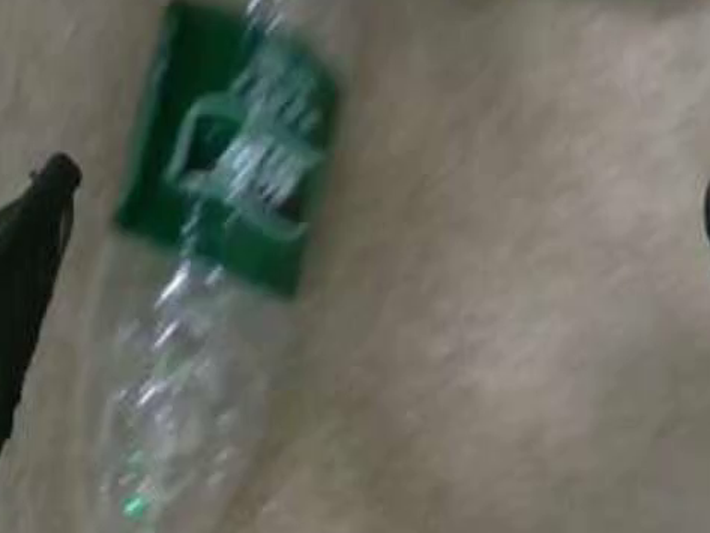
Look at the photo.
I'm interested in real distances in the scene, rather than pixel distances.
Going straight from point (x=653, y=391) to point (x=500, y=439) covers 4.9 centimeters.
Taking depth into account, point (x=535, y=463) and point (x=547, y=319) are 3.4 centimeters apart.
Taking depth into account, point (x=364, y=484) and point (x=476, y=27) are 11.9 centimeters apart.
